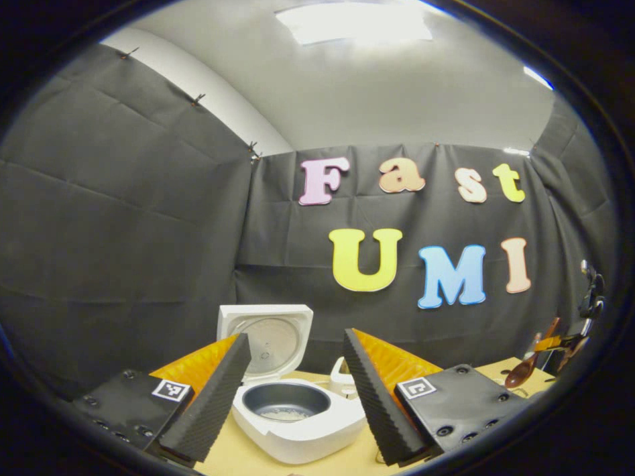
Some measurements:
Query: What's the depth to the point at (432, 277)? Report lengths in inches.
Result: approx. 34.3 in
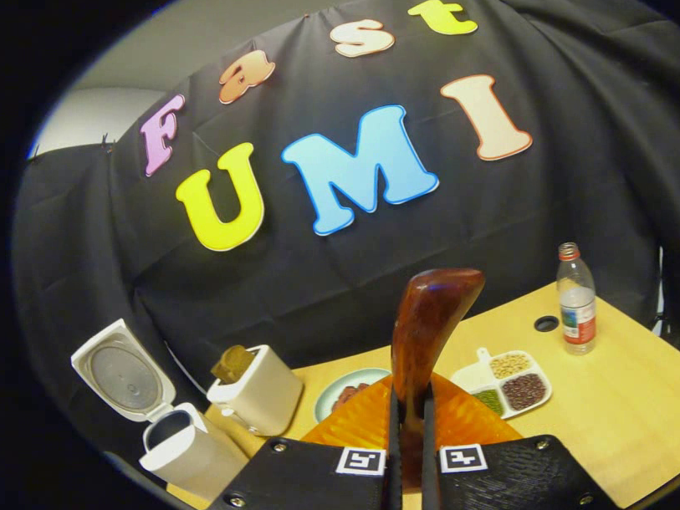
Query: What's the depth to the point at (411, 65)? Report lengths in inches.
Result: approx. 22.3 in
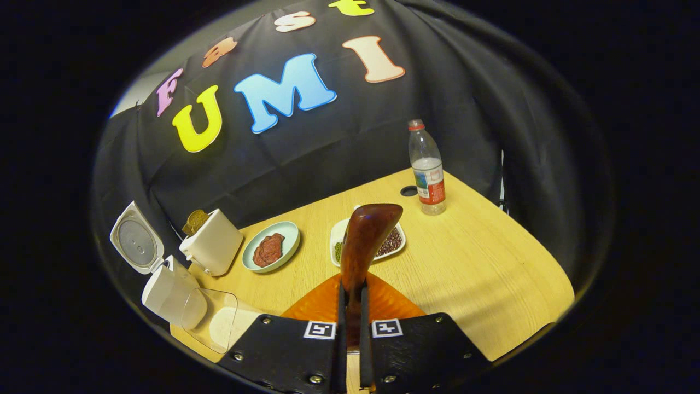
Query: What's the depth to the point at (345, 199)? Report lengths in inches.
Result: approx. 22.8 in
